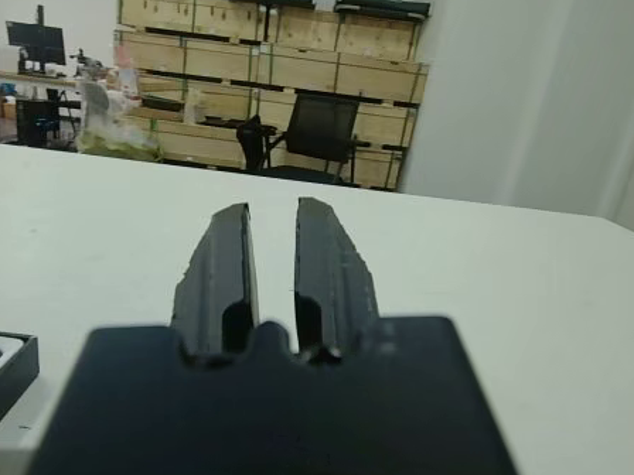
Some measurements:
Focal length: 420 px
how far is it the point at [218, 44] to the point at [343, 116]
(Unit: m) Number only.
1.00

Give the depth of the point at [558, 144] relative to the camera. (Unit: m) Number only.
2.39

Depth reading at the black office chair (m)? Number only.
2.44

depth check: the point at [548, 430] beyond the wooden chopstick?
wooden chopstick not visible

